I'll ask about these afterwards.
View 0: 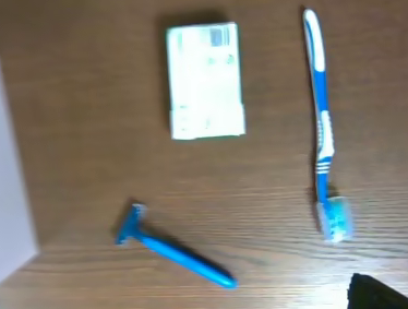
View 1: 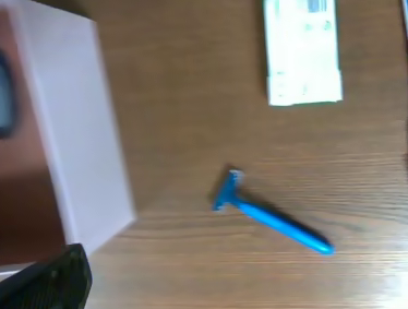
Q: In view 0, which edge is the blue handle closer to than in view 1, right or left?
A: Left
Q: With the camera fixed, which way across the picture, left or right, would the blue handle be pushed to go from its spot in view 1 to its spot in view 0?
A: Left
